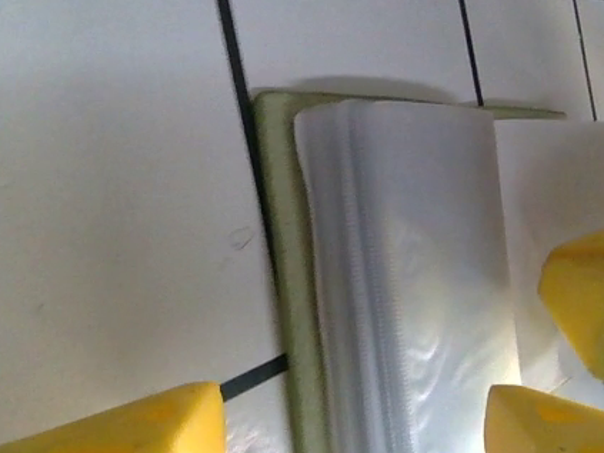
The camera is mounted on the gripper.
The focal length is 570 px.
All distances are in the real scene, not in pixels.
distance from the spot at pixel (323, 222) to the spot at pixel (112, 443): 7.0 cm
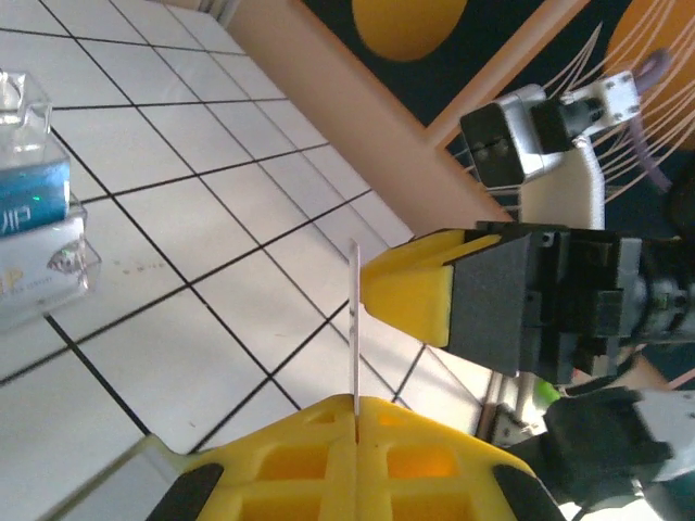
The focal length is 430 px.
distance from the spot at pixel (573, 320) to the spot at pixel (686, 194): 9.0 cm
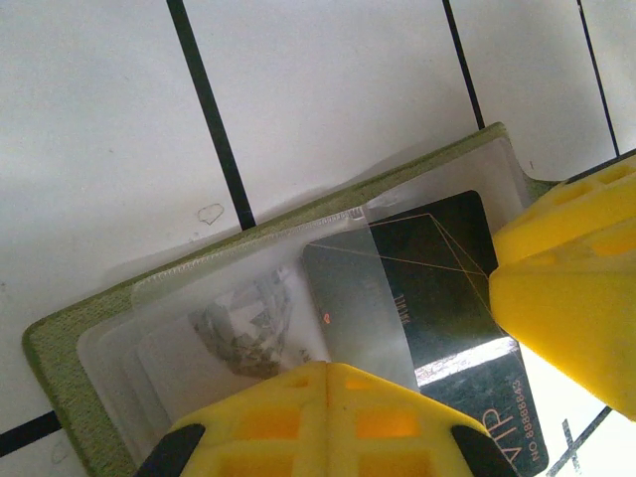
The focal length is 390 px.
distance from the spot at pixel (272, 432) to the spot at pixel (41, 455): 4.5 cm
